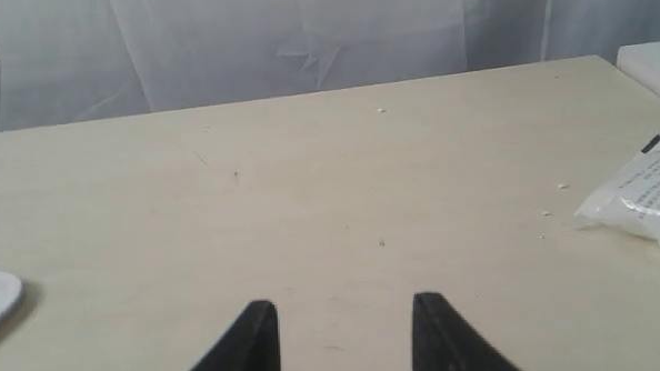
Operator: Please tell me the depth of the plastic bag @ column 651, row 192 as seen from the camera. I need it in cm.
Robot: roughly 37.3 cm
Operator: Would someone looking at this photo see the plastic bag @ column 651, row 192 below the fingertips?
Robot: no
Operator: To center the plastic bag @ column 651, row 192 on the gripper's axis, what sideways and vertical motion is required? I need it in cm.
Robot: right: 21.2 cm / down: 5.9 cm
